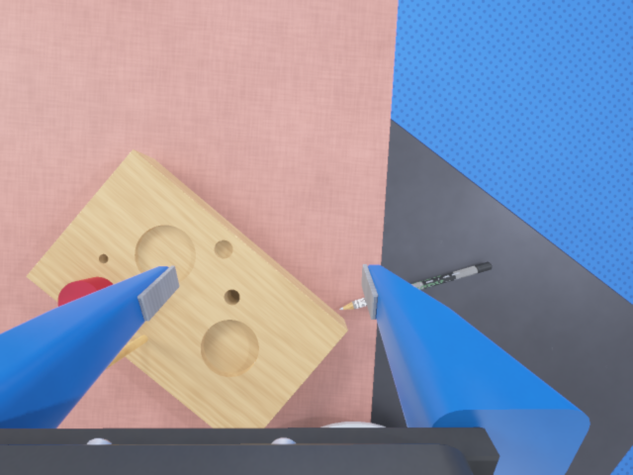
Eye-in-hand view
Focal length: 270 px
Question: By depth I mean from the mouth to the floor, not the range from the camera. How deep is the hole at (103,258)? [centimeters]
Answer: approx. 0.7 centimetres

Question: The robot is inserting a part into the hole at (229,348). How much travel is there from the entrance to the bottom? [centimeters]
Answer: approx. 0.7 centimetres

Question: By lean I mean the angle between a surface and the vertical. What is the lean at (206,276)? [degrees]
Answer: approx. 90 deg

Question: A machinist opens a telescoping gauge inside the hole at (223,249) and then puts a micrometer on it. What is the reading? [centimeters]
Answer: approx. 1.5 centimetres

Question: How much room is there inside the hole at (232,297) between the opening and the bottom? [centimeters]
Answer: approx. 1.7 centimetres

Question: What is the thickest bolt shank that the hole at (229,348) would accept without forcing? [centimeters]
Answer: approx. 4.6 centimetres

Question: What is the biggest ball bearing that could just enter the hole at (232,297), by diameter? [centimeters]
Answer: approx. 1.3 centimetres

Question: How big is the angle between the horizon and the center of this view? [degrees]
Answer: approx. 88 deg

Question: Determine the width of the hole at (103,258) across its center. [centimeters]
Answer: approx. 0.7 centimetres

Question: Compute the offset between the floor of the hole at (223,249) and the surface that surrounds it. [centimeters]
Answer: approx. 0.4 centimetres

